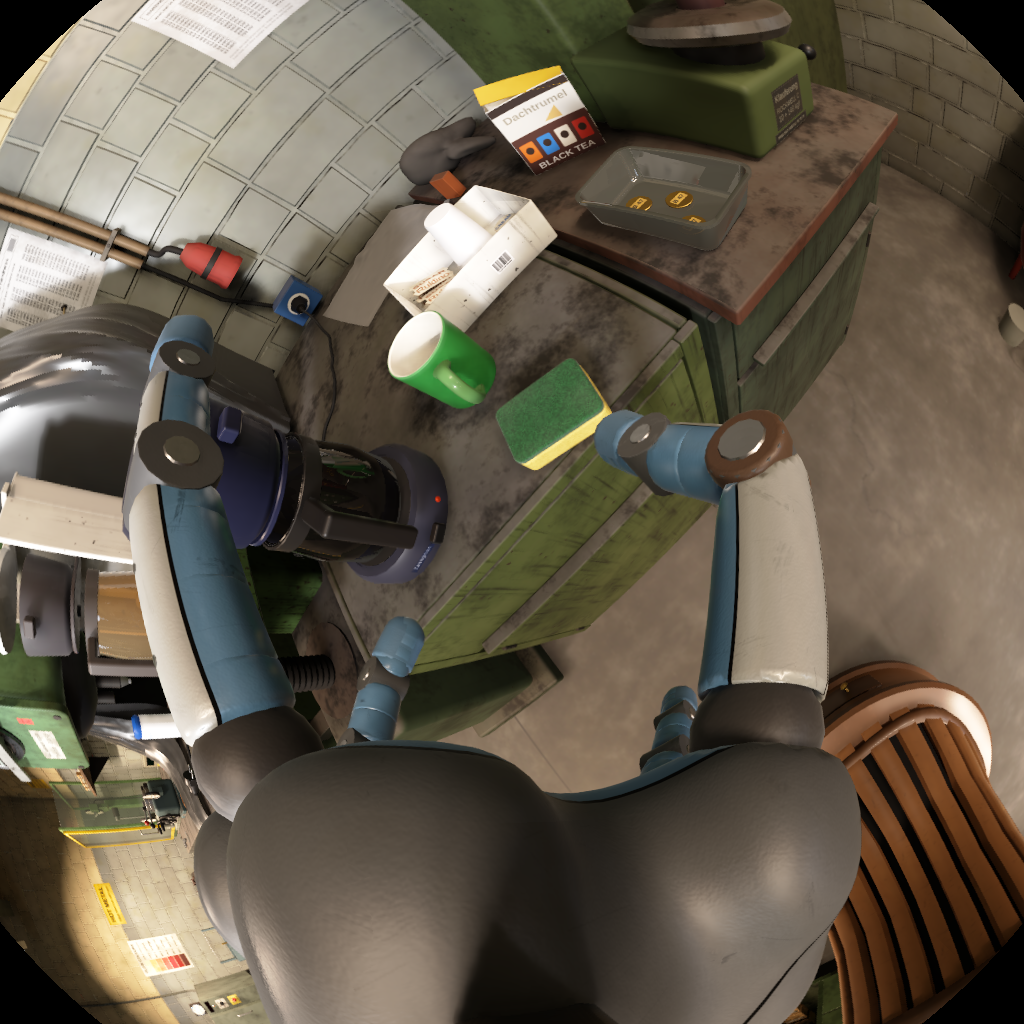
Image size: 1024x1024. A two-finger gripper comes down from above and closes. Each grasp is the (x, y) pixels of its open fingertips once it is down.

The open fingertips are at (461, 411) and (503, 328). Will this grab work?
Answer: No

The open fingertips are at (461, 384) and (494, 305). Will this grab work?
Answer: No

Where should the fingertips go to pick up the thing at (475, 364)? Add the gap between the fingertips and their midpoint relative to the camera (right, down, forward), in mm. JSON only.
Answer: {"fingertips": [[426, 397], [458, 320]], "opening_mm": 90, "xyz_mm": [-72, -159, 382]}

